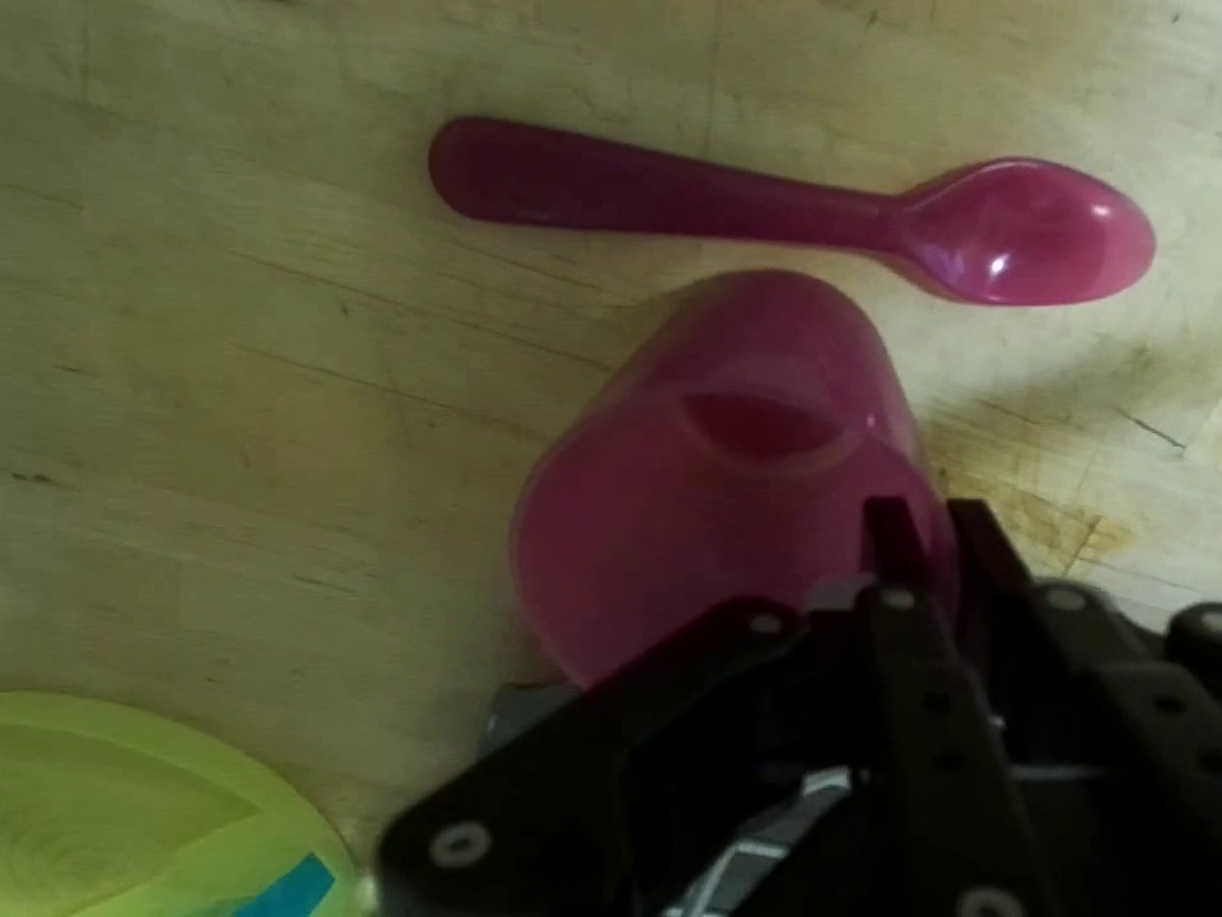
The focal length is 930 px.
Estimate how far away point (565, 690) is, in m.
0.243
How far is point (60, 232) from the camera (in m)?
0.210
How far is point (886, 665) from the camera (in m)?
0.105
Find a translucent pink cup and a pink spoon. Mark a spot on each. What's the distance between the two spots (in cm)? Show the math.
Translucent pink cup: pixel (721, 510), depth ≈ 22.6 cm
Pink spoon: pixel (694, 192), depth ≈ 20.6 cm
Difference across the image ≈ 7.1 cm
Depth difference = 22.6 - 20.6 = 2.0 cm
Distance = sqrt(difference across the image^2 + depth difference^2) = sqrt(7.1^2 + 2.0^2) = 7.4 cm
